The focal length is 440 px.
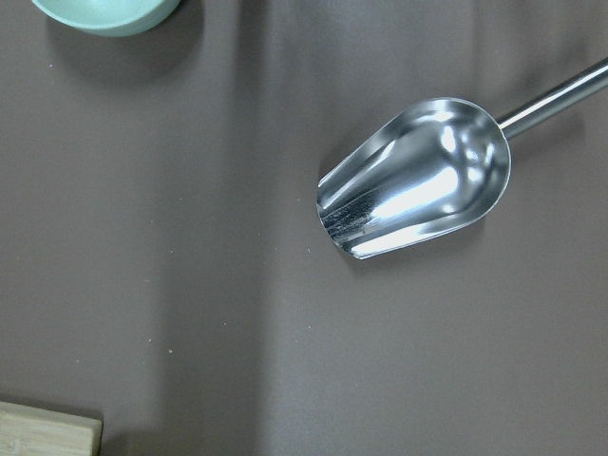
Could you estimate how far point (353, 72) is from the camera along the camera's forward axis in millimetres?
366

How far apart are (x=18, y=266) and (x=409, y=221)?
32.9 centimetres

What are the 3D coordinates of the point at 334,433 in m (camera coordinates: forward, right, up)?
(0.365, 0.025, -0.172)

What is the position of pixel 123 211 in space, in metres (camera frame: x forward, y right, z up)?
(0.370, -0.153, 0.013)

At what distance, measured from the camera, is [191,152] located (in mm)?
369

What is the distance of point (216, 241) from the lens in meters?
0.37

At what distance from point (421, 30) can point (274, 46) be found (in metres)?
0.12

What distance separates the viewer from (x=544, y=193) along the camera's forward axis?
36.1 cm

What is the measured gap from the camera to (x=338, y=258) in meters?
0.37

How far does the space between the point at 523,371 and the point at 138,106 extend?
0.39 m

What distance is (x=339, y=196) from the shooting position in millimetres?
351

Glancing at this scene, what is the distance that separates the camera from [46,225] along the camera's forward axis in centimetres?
37.2

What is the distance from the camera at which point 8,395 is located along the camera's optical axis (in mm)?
372

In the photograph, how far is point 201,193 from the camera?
0.37 metres

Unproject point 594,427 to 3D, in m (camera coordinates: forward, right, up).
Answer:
(0.359, 0.238, -0.166)

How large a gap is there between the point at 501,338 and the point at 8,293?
41.6 centimetres

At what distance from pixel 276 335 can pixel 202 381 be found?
0.07 meters

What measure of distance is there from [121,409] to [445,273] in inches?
11.60
